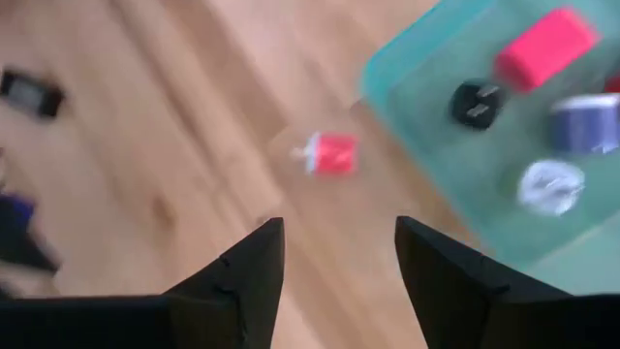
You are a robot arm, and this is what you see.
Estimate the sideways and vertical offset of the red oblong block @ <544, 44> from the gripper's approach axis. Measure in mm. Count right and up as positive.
[126, 63]

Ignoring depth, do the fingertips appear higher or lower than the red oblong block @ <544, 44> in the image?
Lower.

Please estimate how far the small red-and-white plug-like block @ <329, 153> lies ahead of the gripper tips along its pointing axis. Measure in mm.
119

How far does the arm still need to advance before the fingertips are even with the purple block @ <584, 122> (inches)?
3.6

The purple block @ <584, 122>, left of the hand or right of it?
right

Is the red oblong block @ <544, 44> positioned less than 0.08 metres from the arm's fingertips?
No.

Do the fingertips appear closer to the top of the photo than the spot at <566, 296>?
Yes.

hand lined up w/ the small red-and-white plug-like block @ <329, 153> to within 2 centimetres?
Yes.

